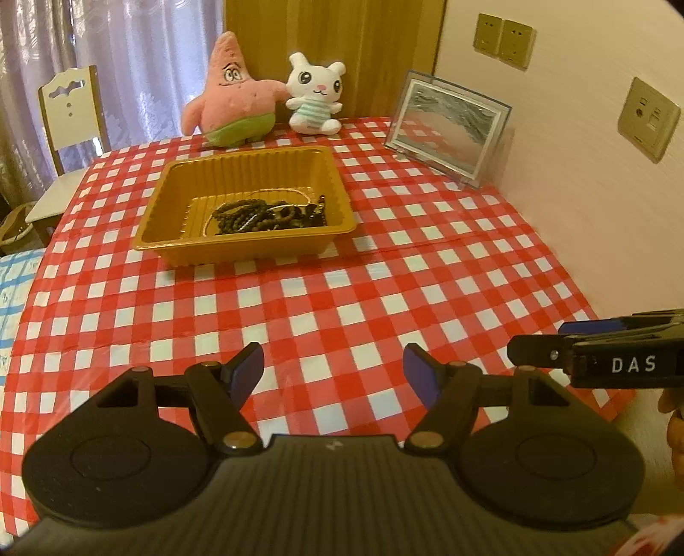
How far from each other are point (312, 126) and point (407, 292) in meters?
0.419

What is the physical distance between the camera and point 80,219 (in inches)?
16.81

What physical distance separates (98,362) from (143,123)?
1.435m

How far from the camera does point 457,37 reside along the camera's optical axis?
21.33 inches

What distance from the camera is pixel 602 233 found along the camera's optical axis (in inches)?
13.46

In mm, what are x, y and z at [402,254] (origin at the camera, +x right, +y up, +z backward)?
(90, 22, -421)

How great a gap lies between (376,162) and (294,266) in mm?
304

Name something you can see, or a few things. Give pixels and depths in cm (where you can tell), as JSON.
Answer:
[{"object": "tangled dark bead strings", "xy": [265, 216]}, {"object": "golden ribbed plastic tray", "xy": [252, 161], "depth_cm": 46.7}]

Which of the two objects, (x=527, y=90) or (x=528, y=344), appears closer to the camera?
(x=528, y=344)

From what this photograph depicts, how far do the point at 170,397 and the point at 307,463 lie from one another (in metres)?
0.057

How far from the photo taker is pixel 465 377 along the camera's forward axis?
0.290 feet

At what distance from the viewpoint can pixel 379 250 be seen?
0.424 meters

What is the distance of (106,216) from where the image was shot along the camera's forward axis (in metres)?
0.439

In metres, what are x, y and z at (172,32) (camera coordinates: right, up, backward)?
(-0.725, 1.061, -0.986)

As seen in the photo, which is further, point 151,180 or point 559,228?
point 151,180

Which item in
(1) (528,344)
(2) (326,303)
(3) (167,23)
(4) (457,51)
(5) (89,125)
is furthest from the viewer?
(5) (89,125)

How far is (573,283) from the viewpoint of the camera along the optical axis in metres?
0.399

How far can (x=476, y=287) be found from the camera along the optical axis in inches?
15.22
